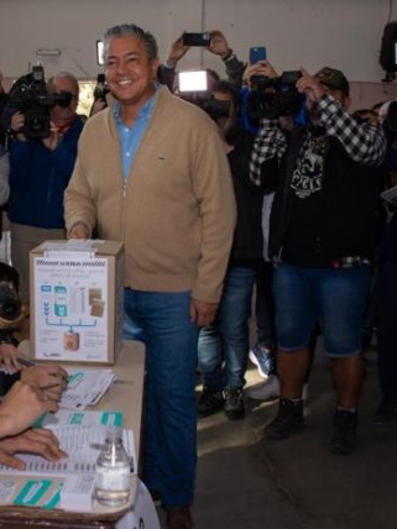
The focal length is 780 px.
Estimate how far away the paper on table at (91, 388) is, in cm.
207.4
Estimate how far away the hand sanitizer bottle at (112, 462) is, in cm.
147.7
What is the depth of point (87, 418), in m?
1.847
